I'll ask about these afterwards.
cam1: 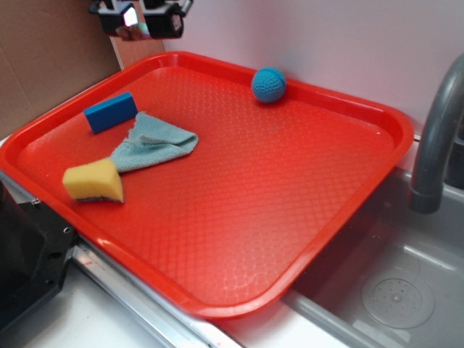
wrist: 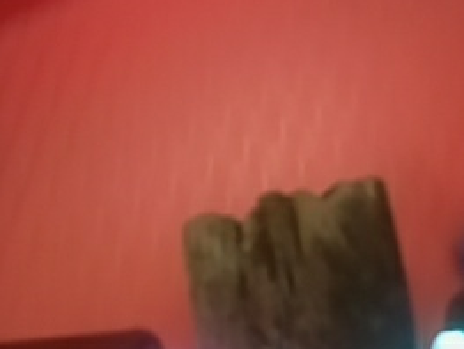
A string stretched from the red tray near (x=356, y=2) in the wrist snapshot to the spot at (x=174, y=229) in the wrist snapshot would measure nine centimetres.
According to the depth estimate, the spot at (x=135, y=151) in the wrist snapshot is seventeen centimetres from the camera.
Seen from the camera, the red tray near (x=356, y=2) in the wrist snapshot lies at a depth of seventeen centimetres.
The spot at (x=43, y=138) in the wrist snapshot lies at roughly seventeen centimetres from the camera.
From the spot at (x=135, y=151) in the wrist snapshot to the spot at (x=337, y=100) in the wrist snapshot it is six centimetres.
